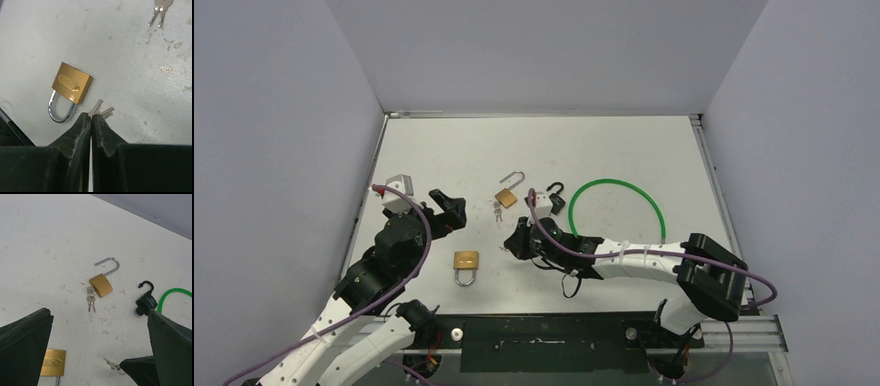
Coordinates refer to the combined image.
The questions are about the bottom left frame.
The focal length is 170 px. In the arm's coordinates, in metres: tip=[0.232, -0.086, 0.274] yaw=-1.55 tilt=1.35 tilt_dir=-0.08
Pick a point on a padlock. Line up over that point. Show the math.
Padlock: pixel (101, 286)
Where the gripper would land: (49, 348)
Error right in the image ≈ 0.110 m
Error up in the image ≈ 0.167 m
Image right, in the arm's axes = (cos(yaw), sin(yaw)) = (cos(-1.55), sin(-1.55)) = (0.021, -1.000)
Image up, in the arm's axes = (-sin(yaw), cos(yaw)) = (1.000, 0.021)
Move = error right × image right + error up × image up = 0.110 × (0.021, -1.000) + 0.167 × (1.000, 0.021) = (0.169, -0.106) m
New position = tip + move = (0.232, -0.086) + (0.169, -0.106) = (0.401, -0.192) m
Distance to move = √(0.169² + (-0.106)²) = 0.199 m
Lined up to begin with (within 0.02 m)? 0.199 ≥ 0.02, so no
